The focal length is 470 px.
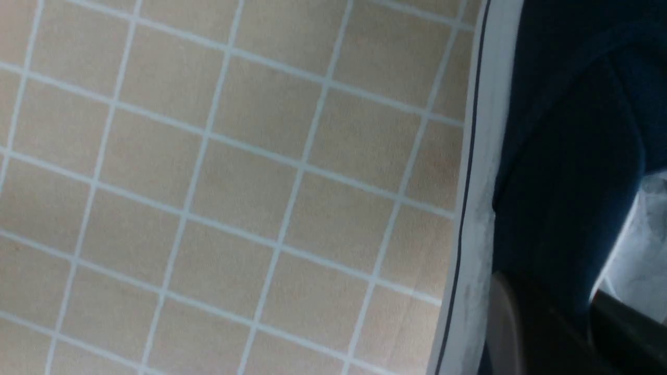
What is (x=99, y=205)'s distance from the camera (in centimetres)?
24.0

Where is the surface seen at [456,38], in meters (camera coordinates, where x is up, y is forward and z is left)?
(0.068, 0.212, -0.055)

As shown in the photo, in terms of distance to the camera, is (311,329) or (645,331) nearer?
(645,331)

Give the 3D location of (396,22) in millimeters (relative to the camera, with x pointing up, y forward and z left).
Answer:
(77, 216, -28)

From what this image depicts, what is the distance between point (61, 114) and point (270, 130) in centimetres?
10.8

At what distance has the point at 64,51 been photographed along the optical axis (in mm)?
236

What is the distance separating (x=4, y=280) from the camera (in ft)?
0.82

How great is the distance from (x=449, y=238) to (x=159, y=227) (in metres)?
0.14

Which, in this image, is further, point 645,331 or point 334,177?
point 334,177

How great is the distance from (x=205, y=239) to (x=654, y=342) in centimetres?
19.4

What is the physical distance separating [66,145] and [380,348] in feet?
0.61

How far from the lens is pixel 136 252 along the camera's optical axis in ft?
0.79

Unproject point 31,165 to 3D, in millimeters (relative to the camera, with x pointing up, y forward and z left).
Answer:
(13, 243, 155)

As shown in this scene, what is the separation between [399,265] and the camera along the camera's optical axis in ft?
0.73

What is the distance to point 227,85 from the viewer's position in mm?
228

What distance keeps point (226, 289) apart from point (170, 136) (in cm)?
8.1

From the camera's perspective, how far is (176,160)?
0.765 feet

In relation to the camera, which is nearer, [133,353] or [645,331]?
[645,331]

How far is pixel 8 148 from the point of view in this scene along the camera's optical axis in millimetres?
244

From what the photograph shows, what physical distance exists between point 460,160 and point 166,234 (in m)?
0.15

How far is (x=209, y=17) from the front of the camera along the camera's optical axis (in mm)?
226
